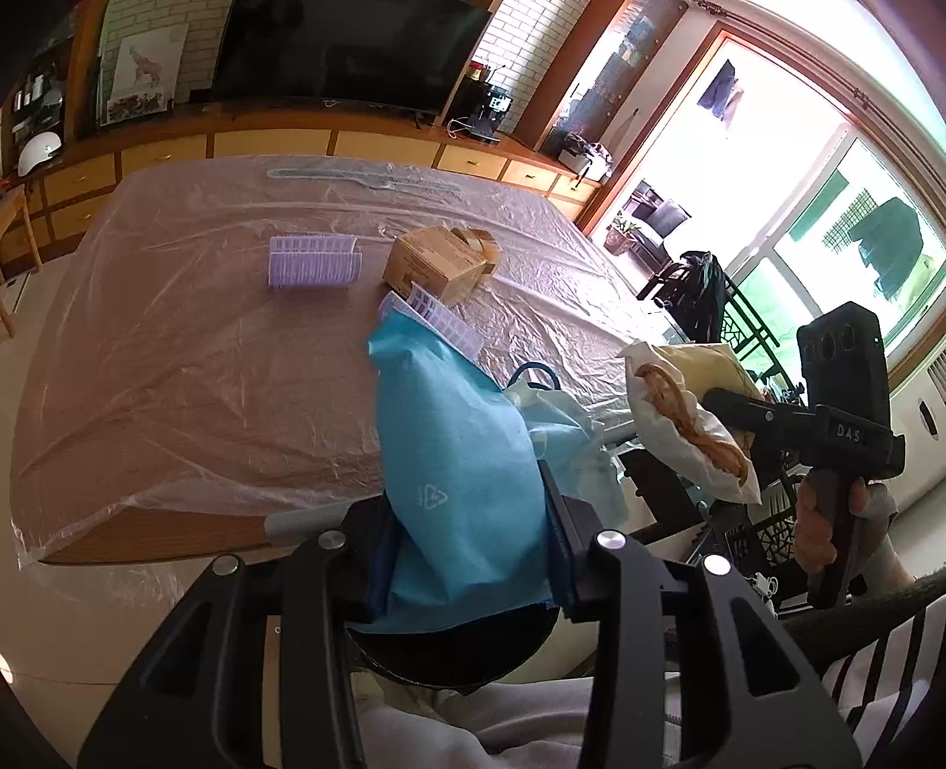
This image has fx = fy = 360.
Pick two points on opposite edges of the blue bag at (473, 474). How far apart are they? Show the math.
Physical span ≈ 4.2 cm
Edge pixels: (383, 472), (539, 477)
Apparent span = √((539 - 383)² + (477 - 472)²) = 156 px
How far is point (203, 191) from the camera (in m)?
0.27
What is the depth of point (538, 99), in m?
1.93
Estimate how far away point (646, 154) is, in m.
2.08
